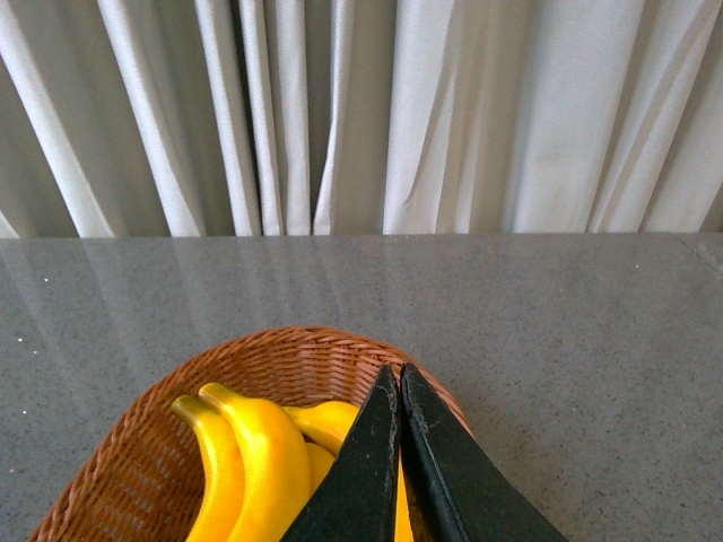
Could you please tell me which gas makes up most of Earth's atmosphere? Nitrogen.
Depth reading at the basket at (x=281, y=343) in metres? Round it. 0.37
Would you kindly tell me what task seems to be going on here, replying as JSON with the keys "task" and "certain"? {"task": "picking up or placing a yellow, banana-like item in a woven basket", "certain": false}
Point (x=37, y=400) vs point (x=442, y=413): how much deeper into the scene is the first in metres? Round it. 0.32
How far away from the viewer does point (x=198, y=337) sit in metres? Round it. 0.47
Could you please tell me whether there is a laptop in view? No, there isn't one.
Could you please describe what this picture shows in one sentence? A dark gripper reaches over a brown woven basket holding yellow, banana-like fruit on a speckled grey surface, with pale curtains hanging behind it.
